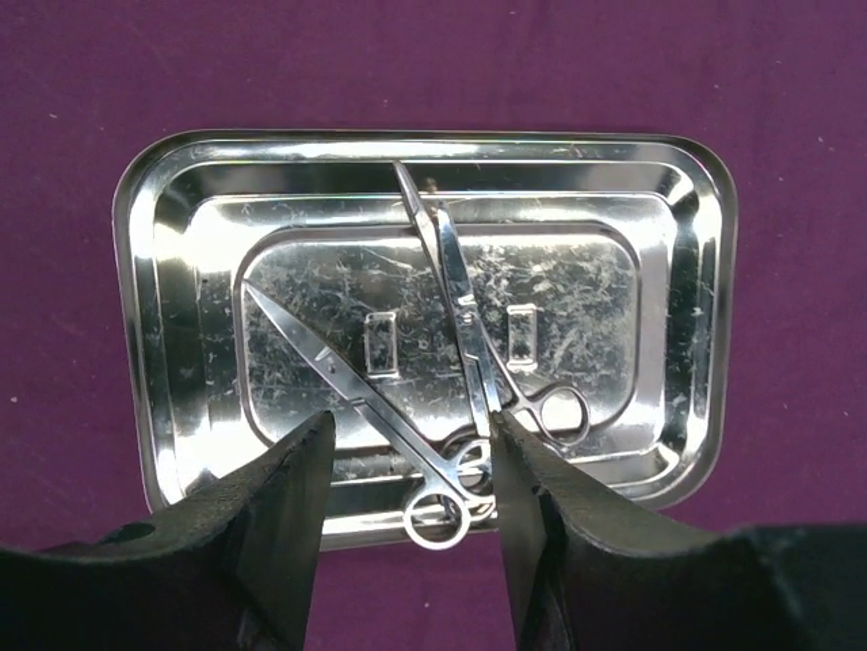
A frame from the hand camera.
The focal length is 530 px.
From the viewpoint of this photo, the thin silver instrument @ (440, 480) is 22.5 centimeters away.
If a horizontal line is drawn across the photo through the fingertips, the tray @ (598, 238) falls above it.
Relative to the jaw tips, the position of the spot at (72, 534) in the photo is lower.
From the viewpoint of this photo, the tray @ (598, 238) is 22.6 centimeters away.
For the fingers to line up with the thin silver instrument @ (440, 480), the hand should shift 0.8 centimeters right.
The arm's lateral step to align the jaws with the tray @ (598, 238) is 7.6 centimeters right.
